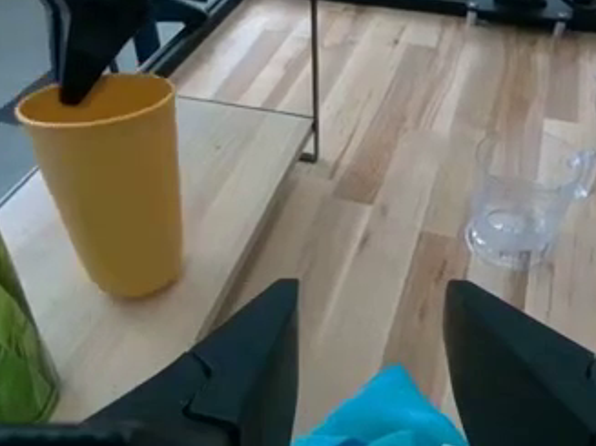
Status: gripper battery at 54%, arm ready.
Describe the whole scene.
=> Two dark gripper fingers reach in from the bottom over a wood-plank surface, with something bright blue between them. On the left, a yellow cup stands on a pale raised board with a dark gripper-like part reaching into its top, and something green is at the left edge. A clear mug with a handle sits on the planks to the right.
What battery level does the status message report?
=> The gripper battery is at 54%.
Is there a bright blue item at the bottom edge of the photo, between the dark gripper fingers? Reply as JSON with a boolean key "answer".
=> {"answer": true}
Which is nearer in depth, pixel (385,257) or pixel (327,86)?
=> Pixel (385,257).
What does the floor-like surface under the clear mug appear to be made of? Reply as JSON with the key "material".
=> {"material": "wood"}
